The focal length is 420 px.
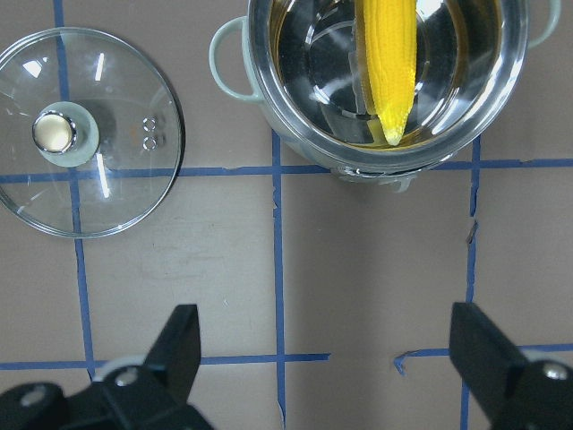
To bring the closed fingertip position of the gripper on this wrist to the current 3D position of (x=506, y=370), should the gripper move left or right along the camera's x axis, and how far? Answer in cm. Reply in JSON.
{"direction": "right", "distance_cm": 4.3}

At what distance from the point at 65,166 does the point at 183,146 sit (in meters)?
0.126

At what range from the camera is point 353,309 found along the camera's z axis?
20.48 inches

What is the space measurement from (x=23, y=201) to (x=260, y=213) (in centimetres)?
27.7

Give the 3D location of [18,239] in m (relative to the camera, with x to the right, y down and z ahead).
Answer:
(-0.325, 0.031, 0.493)

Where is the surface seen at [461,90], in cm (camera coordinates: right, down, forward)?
(16.4, -12.0, 40.9)

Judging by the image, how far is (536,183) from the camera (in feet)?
1.663

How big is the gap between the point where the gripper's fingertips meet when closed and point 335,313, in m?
0.373

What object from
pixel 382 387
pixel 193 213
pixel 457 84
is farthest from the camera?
pixel 382 387

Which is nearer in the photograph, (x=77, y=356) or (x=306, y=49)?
(x=306, y=49)

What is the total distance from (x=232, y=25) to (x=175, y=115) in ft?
0.514

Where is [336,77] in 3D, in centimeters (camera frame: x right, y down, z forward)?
(4.6, -14.6, 44.9)

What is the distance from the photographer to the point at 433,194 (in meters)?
0.504

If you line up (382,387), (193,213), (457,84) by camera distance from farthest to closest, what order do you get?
(382,387)
(193,213)
(457,84)

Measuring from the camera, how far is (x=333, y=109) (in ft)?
1.440

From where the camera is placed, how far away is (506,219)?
51.2 centimetres

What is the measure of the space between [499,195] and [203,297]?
0.380 m

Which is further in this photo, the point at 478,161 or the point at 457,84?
the point at 478,161

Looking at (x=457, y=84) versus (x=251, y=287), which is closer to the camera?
(x=457, y=84)

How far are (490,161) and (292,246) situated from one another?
0.847ft

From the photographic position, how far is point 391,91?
0.396 meters

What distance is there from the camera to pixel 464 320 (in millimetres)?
133

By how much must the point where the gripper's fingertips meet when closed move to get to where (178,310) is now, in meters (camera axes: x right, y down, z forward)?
(-0.049, -0.007, -0.021)

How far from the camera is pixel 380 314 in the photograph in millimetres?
523

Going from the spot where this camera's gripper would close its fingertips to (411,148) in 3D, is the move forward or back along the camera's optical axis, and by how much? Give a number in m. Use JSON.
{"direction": "forward", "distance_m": 0.208}

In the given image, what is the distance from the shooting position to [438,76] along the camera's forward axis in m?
0.435

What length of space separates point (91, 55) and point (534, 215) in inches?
21.79
